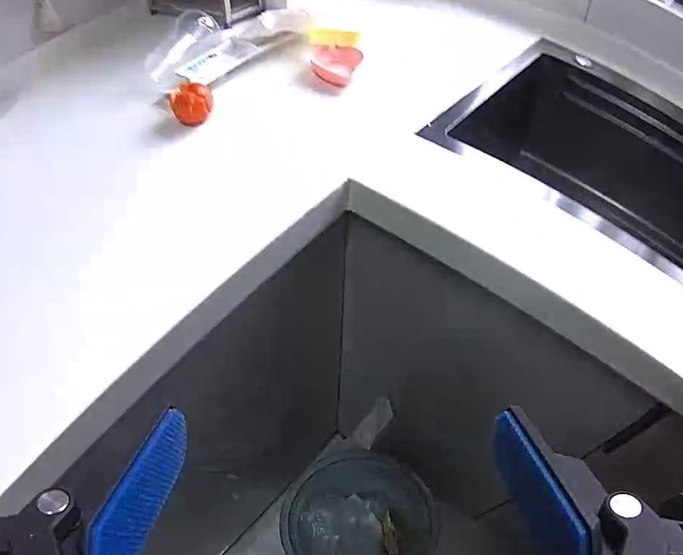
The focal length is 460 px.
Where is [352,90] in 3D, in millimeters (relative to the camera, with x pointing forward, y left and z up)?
(473, -12, 206)

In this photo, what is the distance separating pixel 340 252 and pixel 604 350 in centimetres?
27.0

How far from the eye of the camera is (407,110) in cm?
45.0

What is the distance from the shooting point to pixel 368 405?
73.7 centimetres

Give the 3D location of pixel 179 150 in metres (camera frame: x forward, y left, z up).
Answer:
(0.399, 0.153, 0.120)

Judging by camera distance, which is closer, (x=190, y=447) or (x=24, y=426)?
(x=24, y=426)

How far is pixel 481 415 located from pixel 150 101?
0.541 meters

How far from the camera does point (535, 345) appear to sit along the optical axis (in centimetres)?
37.5

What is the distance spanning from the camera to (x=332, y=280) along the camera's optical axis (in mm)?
485

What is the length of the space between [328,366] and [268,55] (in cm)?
43.9

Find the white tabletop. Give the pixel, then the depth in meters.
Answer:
(58,251), 0.320 meters

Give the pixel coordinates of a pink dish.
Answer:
(335, 63)

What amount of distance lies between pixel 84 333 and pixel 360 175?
0.251 meters

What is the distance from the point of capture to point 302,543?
28.44 inches

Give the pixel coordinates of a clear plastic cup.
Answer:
[185, 41]

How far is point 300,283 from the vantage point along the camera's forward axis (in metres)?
0.419

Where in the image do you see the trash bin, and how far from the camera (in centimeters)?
(360, 524), 87.2 centimeters

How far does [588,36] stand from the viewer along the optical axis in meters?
0.618

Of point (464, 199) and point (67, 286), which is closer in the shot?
point (67, 286)

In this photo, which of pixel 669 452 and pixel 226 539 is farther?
pixel 226 539

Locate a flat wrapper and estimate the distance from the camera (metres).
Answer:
(230,53), 0.489 metres

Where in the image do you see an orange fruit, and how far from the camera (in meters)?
(190, 103), 0.402 meters

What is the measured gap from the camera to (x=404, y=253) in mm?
414
